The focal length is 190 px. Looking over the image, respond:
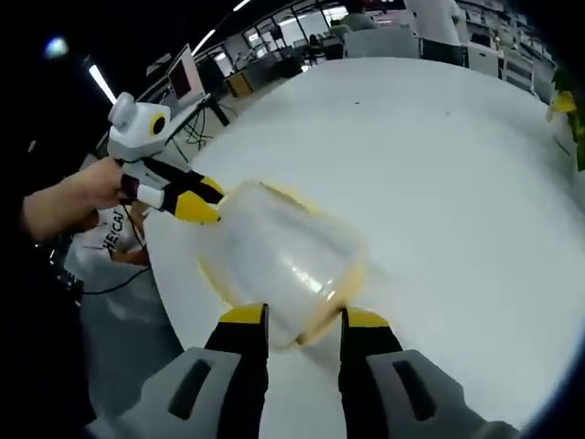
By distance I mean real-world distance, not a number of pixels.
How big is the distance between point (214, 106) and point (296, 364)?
964 millimetres

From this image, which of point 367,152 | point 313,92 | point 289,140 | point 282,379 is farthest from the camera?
point 313,92

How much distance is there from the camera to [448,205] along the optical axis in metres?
0.180

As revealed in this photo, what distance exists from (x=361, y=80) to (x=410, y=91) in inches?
7.67

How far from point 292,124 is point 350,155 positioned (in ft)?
0.683

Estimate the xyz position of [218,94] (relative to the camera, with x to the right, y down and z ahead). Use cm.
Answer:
(-204.5, -325.7, 383.2)

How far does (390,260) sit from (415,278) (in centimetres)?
3.3

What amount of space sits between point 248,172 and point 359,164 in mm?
220

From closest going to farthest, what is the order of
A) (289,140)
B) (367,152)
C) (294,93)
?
(367,152)
(289,140)
(294,93)

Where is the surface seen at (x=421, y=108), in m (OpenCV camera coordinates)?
(0.256, -0.239, 0.293)

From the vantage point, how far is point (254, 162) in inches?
15.19

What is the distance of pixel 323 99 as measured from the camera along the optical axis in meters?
0.458

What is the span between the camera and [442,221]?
0.571 ft

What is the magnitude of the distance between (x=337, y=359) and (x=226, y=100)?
552.4 cm

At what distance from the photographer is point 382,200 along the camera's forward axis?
22.1 centimetres

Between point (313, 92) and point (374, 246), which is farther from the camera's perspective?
point (313, 92)

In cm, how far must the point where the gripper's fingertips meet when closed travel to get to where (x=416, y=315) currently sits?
10.2

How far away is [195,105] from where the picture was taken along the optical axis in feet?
1.787

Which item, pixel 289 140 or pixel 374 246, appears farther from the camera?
pixel 289 140

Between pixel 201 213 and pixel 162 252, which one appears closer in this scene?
pixel 201 213

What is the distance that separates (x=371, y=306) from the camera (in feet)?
0.535

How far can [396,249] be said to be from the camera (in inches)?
7.21

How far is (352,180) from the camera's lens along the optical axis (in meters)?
0.257

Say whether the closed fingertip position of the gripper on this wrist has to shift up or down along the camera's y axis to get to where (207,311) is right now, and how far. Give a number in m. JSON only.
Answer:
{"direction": "down", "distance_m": 0.070}

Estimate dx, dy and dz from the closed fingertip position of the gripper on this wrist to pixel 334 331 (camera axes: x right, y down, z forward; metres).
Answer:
(0.022, 0.049, 0.036)

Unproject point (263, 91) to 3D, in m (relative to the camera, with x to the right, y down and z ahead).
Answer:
(-0.773, -2.855, 3.451)

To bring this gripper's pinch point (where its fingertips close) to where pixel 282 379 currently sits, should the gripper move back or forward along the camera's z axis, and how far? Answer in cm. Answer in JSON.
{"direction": "forward", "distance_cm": 2.3}
